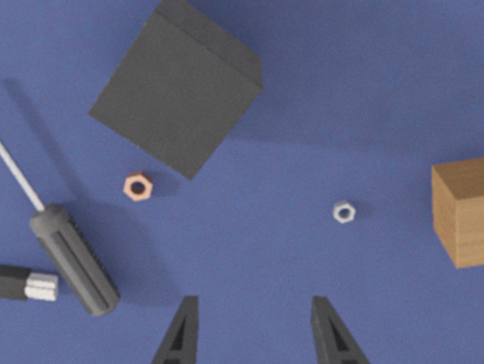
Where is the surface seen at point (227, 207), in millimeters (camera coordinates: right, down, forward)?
(-7, 13, 292)

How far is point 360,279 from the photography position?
12.32 inches

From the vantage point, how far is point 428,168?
0.282 meters

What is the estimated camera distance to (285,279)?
31.3 centimetres

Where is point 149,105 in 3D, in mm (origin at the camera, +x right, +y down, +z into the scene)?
(-36, -30, 215)

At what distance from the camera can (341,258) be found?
30.7 cm

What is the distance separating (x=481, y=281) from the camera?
313 millimetres

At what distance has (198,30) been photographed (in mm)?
217

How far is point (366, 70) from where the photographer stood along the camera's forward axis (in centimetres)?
25.9

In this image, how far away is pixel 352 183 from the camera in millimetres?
286

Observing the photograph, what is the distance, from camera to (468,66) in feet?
0.846
